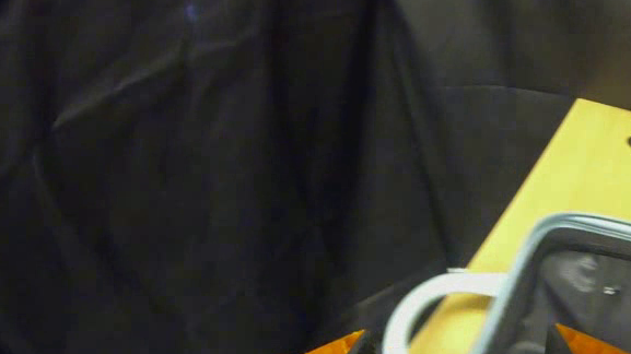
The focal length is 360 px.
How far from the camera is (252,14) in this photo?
17.74 inches

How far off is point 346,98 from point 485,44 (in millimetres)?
293

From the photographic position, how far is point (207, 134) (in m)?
0.486

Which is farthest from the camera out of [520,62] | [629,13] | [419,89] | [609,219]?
[419,89]

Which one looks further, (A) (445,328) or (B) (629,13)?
(B) (629,13)

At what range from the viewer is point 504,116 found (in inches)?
25.38

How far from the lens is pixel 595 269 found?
8.45 inches

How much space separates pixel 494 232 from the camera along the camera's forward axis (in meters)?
0.345

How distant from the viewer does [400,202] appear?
83.7cm

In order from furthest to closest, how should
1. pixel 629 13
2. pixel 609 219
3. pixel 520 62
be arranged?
pixel 520 62 > pixel 629 13 > pixel 609 219

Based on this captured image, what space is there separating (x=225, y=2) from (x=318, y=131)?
30.5 centimetres

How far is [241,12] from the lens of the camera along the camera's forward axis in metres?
0.440

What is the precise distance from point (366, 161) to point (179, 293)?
1.577ft

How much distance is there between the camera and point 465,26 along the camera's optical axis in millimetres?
575

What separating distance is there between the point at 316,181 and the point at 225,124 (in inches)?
9.31

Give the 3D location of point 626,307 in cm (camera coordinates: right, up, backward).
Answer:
(23.0, -12.2, -17.4)

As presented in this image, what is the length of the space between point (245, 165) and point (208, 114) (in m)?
0.109

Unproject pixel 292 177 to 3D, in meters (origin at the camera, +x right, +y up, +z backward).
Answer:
(-0.041, -0.001, -0.616)

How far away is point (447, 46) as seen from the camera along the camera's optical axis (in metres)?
0.628

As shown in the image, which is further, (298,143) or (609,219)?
(298,143)

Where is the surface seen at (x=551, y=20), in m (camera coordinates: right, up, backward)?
(0.373, 0.325, -0.448)

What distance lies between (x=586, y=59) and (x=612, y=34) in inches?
3.07

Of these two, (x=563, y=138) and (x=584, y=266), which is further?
(x=563, y=138)
